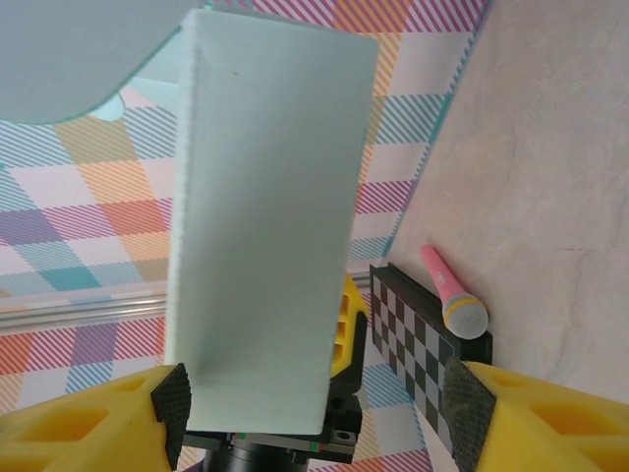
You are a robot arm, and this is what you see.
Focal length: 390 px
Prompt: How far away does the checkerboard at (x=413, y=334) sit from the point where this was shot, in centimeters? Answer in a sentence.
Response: From where the picture was taken, the checkerboard at (x=413, y=334) is about 61.0 cm away.

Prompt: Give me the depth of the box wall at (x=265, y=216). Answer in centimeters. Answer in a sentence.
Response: The box wall at (x=265, y=216) lies at roughly 9.4 cm from the camera.

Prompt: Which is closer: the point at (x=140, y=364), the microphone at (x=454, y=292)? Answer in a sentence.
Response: Between the point at (x=140, y=364) and the microphone at (x=454, y=292), the one that comes first in depth is the microphone at (x=454, y=292).

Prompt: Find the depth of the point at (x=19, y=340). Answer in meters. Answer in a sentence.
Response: Relative to the camera, the point at (x=19, y=340) sits at a depth of 0.830 m.

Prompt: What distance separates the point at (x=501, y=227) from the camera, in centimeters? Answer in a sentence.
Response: In camera coordinates, the point at (x=501, y=227) has a depth of 43.3 cm.

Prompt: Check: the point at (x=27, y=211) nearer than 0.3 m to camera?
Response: No

